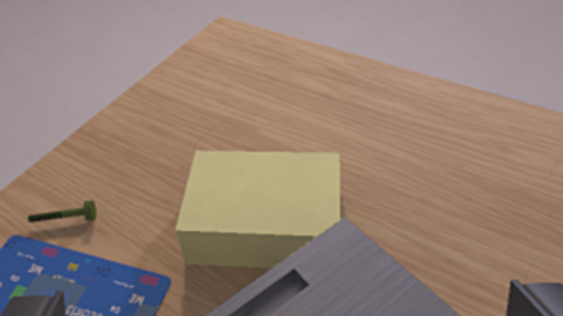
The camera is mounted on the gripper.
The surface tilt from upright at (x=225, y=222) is 90 degrees.
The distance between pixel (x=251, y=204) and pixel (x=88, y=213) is 81 mm.
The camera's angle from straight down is 45 degrees.
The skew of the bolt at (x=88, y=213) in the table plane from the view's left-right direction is 9 degrees.
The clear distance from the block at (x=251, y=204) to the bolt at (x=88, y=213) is 48 mm.
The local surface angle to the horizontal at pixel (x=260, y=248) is 90 degrees.
